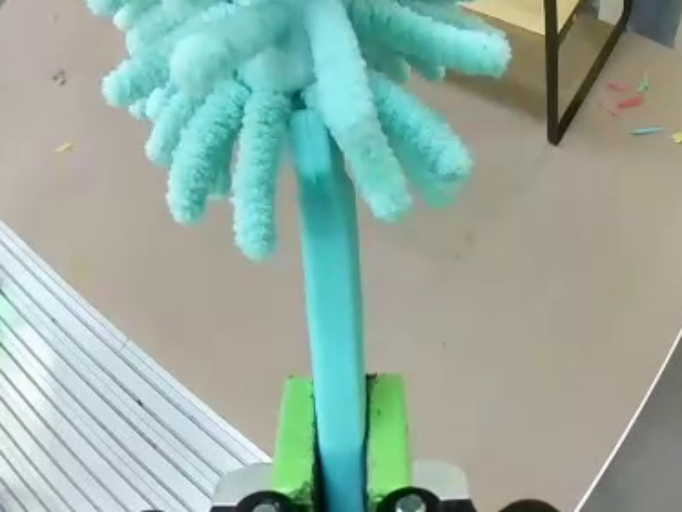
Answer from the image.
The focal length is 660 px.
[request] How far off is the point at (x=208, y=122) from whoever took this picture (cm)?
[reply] 10.6 cm
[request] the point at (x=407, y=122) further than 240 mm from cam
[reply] nope
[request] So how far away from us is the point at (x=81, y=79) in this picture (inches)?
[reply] 35.3 in
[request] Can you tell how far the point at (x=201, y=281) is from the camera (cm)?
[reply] 70.5 cm
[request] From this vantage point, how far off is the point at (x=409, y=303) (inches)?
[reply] 24.8 in
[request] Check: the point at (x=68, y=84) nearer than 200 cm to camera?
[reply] yep
